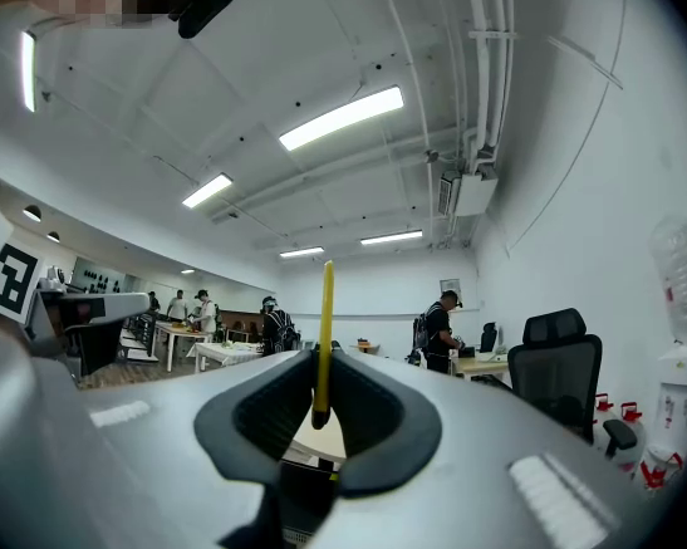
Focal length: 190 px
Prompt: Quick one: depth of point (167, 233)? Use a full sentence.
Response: Relative to the camera, point (167, 233) sits at a depth of 294.1 centimeters.

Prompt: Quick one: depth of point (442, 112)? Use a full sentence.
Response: Relative to the camera, point (442, 112) sits at a depth of 183.7 centimeters.

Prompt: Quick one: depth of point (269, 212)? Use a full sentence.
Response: Relative to the camera, point (269, 212) sits at a depth of 396.2 centimeters.

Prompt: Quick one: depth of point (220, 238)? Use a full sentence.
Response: Relative to the camera, point (220, 238) sits at a depth of 423.5 centimeters.

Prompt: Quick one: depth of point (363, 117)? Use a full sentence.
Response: Relative to the camera, point (363, 117) sits at a depth of 136.2 centimeters.

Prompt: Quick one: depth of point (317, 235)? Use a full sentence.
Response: Relative to the camera, point (317, 235) sits at a depth of 496.6 centimeters.

